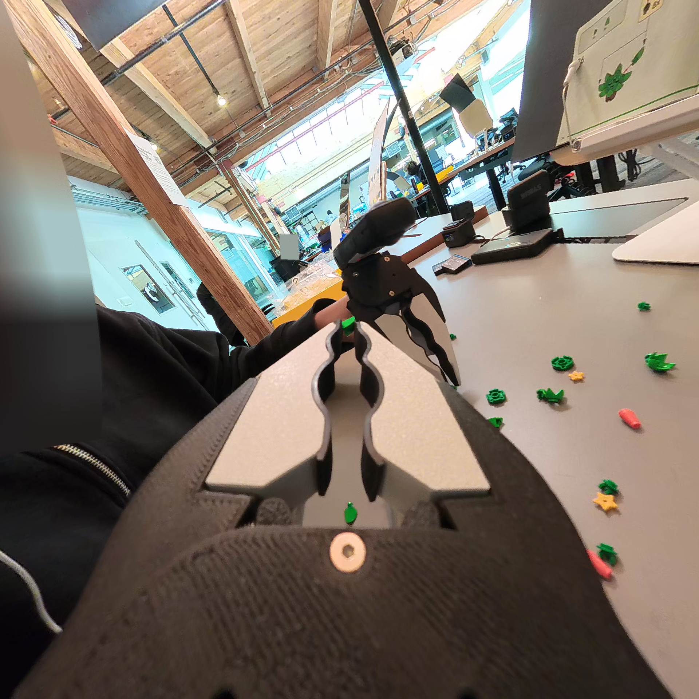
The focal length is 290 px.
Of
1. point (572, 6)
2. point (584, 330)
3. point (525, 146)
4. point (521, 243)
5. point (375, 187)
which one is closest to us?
point (584, 330)

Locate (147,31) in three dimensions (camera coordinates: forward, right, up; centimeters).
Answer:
(281.7, -194.3, 305.2)

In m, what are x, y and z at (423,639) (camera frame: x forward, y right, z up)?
(0.041, 0.010, -0.040)

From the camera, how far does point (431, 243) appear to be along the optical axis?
0.894m

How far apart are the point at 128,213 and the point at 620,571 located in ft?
19.941

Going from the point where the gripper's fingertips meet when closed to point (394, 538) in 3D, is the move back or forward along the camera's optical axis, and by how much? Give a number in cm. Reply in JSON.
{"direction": "back", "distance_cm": 10.1}

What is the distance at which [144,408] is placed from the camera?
32.4cm

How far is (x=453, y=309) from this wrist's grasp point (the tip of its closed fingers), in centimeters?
35.5

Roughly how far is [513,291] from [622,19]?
0.262 metres

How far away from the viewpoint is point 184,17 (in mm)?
2894

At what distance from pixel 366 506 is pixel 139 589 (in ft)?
0.715

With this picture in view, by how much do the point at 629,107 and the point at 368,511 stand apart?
421 mm

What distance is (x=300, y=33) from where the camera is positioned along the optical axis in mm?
4080

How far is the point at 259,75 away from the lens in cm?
404.9

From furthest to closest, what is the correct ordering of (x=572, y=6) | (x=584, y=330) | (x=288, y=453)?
(x=572, y=6) → (x=584, y=330) → (x=288, y=453)

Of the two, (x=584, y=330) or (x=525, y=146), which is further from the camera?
(x=525, y=146)

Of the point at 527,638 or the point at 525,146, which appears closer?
the point at 527,638

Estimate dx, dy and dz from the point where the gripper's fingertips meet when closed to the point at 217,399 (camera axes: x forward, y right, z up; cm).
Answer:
(25.7, -18.4, -8.4)

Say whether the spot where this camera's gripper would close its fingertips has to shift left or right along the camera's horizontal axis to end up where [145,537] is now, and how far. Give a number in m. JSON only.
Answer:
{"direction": "left", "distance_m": 0.038}

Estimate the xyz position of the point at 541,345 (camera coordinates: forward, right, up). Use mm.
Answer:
(295, 193, 4)

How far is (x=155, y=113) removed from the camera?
3.849 m

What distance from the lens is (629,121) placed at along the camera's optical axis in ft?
0.849

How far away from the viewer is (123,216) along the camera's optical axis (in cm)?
441.0

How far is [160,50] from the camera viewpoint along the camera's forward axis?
10.308ft

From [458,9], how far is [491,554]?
7754mm

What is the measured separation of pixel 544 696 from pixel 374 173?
5.191 ft

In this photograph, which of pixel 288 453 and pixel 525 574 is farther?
pixel 288 453
